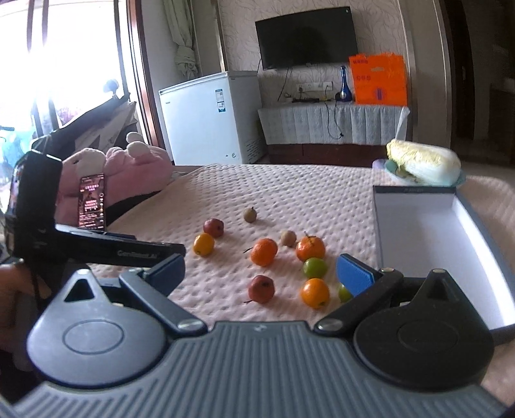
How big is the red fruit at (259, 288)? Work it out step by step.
True size: about 3.0 cm
Opposite edges: (249, 284), (274, 294)
Apparent size = sqrt((274 - 249)^2 + (294 - 284)^2) = 27 px
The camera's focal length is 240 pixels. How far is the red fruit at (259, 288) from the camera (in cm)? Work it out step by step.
Depth = focal length * true size / apparent size = 240 * 3.0 / 27 = 26.7 cm
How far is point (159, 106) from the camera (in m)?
2.198
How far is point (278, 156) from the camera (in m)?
2.103
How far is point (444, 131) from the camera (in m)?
1.604
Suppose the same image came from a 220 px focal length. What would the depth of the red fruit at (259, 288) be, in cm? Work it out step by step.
Depth = focal length * true size / apparent size = 220 * 3.0 / 27 = 24.4 cm
